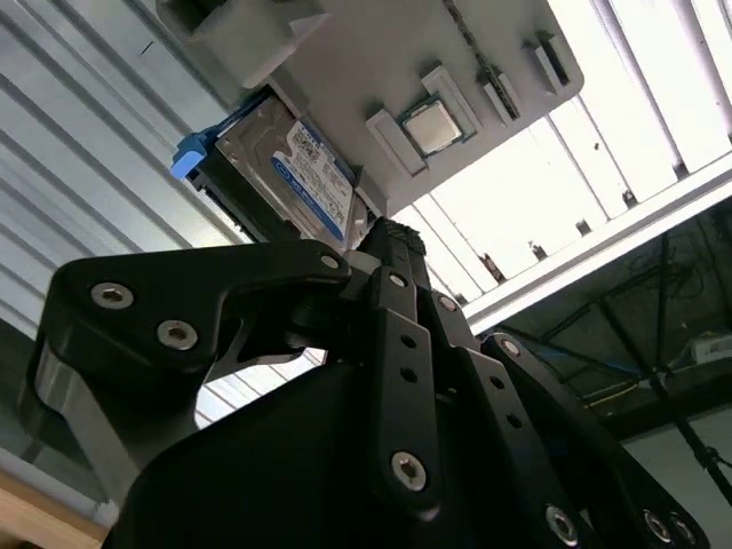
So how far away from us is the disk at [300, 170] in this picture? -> The camera is 0.256 meters from the disk at [300, 170].
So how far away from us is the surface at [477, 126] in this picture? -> The camera is 0.319 meters from the surface at [477, 126].
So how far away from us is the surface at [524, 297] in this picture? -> The camera is 0.415 meters from the surface at [524, 297].
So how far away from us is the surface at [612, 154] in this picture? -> The camera is 0.344 meters from the surface at [612, 154].
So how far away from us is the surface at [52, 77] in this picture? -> The camera is 0.328 meters from the surface at [52, 77].
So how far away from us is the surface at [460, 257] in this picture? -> The camera is 0.397 meters from the surface at [460, 257].
